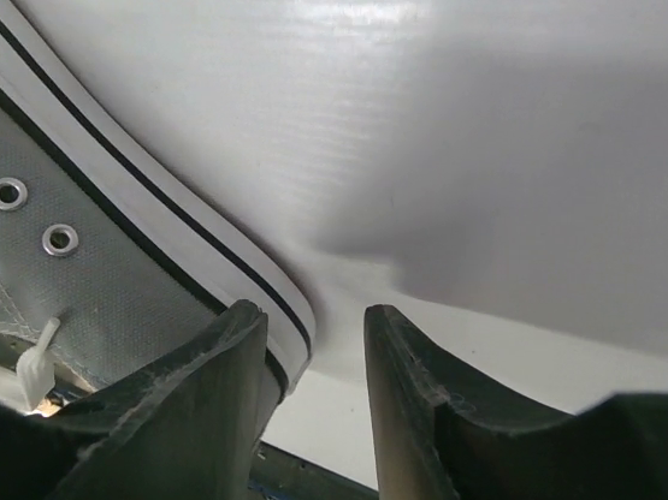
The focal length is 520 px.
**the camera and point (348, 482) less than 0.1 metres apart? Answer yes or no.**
no

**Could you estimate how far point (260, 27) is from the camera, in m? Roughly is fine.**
0.12 metres

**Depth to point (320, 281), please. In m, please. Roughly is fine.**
0.17 metres

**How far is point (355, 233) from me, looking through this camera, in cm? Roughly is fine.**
15 centimetres

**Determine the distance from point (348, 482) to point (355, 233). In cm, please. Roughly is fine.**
17 centimetres

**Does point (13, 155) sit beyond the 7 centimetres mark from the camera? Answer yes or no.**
yes

